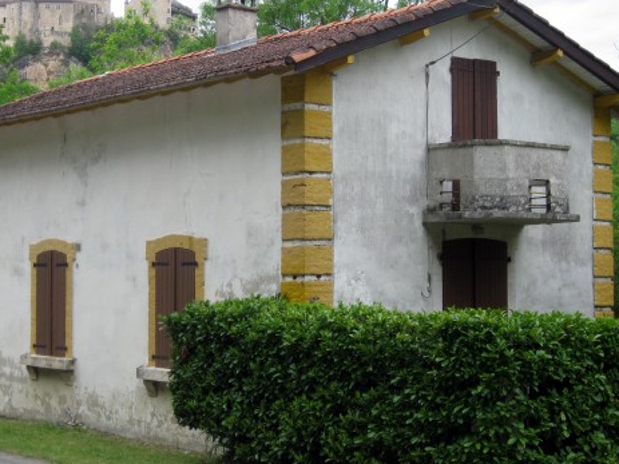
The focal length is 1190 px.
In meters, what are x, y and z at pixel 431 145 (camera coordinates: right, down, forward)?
(1.48, -1.06, 14.57)

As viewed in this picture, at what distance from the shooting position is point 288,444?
38.9 feet

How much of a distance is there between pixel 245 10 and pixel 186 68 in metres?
2.46

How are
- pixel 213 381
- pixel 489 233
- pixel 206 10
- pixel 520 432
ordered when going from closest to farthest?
pixel 520 432
pixel 213 381
pixel 489 233
pixel 206 10

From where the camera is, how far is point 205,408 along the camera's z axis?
12.8m

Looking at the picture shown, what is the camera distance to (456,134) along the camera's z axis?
14.9 metres

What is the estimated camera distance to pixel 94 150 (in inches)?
669

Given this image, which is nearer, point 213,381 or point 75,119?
point 213,381

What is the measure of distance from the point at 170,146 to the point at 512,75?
4.56m

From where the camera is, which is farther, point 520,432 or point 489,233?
point 489,233

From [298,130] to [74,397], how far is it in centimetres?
610

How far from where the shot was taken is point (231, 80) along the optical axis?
46.5ft

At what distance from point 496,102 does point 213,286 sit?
4.34 meters

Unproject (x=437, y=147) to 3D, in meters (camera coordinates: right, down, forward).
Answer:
(1.56, -1.02, 14.51)

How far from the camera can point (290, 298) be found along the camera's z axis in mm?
13477

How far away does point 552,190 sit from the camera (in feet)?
46.9

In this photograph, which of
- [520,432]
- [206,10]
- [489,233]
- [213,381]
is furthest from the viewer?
[206,10]

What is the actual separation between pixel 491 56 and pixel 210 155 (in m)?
3.83

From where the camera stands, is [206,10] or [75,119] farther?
[206,10]

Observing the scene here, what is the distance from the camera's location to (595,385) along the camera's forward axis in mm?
10401

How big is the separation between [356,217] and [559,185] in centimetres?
254

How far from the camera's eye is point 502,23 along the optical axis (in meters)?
15.3

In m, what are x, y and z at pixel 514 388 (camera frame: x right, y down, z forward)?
(1.73, 1.32, 10.11)
